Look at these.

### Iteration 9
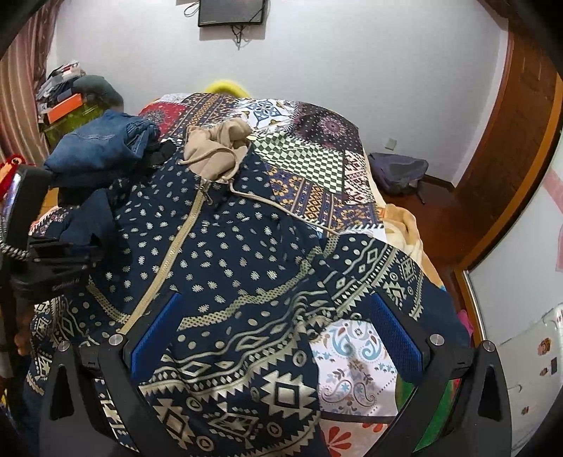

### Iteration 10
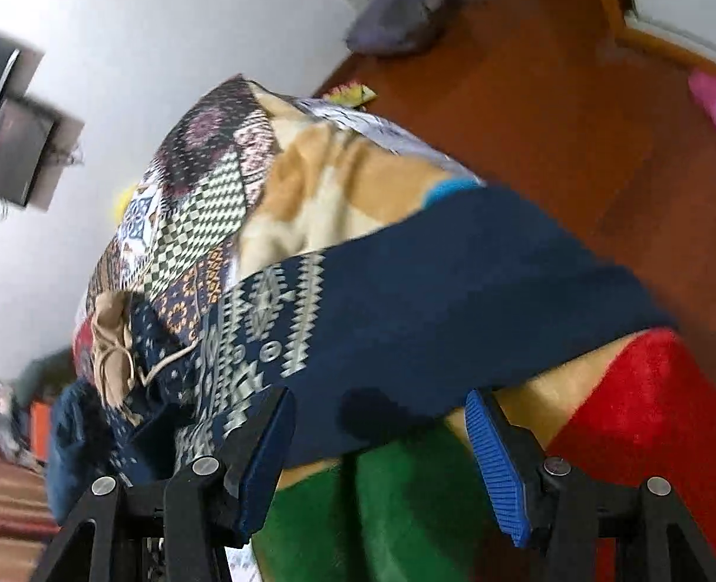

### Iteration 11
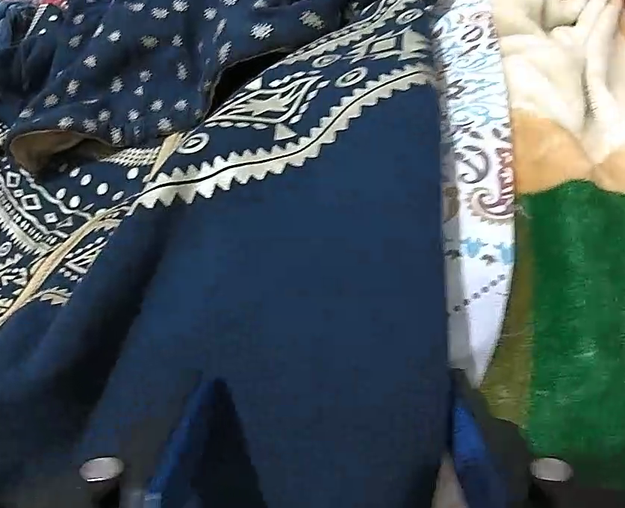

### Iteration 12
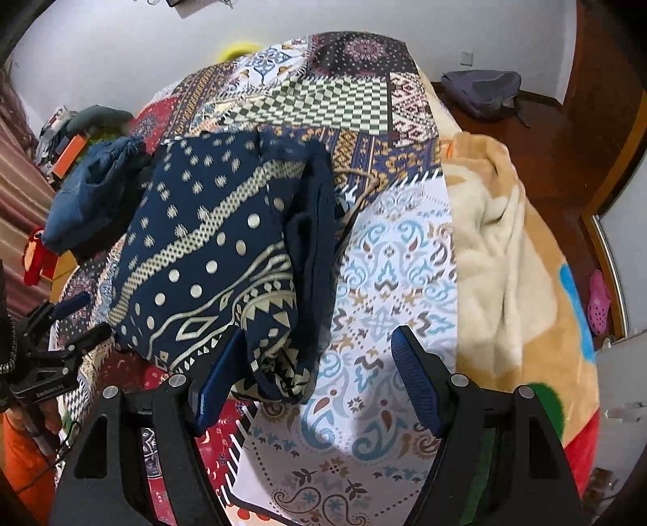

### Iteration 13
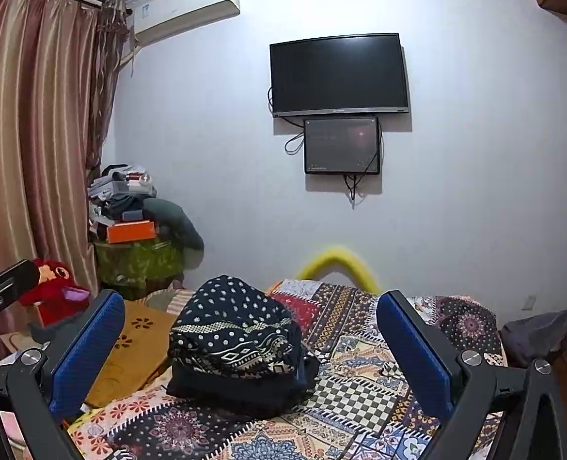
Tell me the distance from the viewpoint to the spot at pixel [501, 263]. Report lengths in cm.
132.4 cm
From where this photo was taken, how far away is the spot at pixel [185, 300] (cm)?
119.6 cm
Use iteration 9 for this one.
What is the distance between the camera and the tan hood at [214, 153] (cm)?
33.5 cm
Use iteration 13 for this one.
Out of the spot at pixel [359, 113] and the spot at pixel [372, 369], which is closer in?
the spot at pixel [372, 369]
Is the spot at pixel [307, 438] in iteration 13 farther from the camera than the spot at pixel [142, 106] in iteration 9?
no
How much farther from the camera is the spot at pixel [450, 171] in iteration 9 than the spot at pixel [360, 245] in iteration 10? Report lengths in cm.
129.0 cm
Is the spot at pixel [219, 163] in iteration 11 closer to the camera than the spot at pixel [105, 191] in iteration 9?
yes
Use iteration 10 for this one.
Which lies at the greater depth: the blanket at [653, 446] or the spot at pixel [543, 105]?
the spot at pixel [543, 105]
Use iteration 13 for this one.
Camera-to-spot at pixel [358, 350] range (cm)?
68.0 cm
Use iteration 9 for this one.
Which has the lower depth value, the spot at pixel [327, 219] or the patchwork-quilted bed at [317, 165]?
the spot at pixel [327, 219]
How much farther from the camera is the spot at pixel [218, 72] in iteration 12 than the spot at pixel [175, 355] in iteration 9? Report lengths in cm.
27.9 cm
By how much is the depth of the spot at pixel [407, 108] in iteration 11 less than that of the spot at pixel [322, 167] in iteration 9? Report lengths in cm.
37.3 cm
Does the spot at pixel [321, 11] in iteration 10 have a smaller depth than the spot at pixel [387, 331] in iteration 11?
no
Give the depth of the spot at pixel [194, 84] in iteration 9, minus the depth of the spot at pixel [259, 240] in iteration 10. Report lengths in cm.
86.5 cm
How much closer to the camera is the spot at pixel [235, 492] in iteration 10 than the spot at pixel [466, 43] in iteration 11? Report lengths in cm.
12.7 cm
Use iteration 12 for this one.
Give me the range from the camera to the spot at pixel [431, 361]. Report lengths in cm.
7.8 cm
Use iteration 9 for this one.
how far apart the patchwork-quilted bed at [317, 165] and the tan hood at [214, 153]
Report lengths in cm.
27.8 cm
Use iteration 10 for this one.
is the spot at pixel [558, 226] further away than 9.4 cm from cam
yes
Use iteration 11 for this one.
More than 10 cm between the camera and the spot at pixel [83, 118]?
yes
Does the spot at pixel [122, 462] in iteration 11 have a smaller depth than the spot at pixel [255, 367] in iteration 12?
yes
